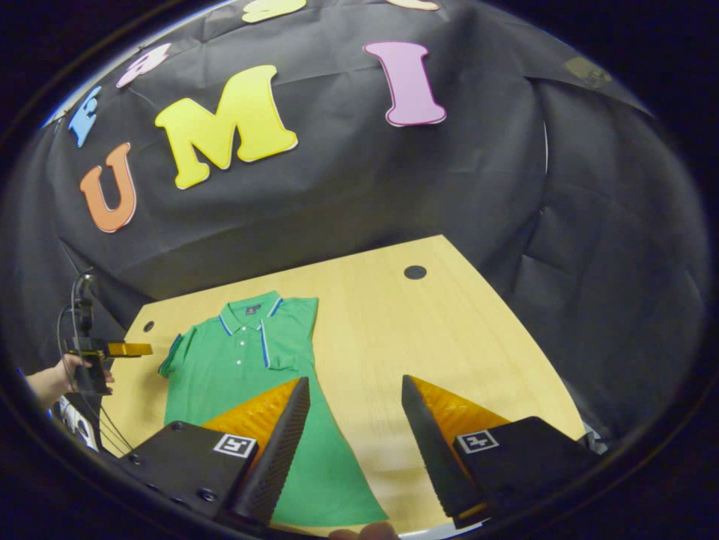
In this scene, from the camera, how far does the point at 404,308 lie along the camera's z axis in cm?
46.6

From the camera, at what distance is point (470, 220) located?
0.621 metres

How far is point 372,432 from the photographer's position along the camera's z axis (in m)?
0.265

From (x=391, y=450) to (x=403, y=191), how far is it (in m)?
0.600

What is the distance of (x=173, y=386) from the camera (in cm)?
34.7

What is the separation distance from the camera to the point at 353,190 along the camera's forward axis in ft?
1.810

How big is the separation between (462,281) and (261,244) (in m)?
0.519

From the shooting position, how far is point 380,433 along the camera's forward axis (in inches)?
10.26

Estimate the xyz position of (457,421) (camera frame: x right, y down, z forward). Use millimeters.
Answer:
(45, 77, 81)

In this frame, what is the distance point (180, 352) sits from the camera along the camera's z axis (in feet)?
1.438

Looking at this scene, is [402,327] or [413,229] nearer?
[402,327]

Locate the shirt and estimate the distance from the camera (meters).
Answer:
(228,374), 0.377 meters

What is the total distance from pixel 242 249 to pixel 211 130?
38.3cm

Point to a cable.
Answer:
[75,314]

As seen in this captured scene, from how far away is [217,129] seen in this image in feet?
1.309

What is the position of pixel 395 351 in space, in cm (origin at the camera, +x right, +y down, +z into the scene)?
(6.1, 15.6, 38.5)

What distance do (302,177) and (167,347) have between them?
618 mm

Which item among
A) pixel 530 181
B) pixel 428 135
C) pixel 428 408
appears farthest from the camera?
pixel 530 181

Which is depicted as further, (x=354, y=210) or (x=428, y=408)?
(x=354, y=210)
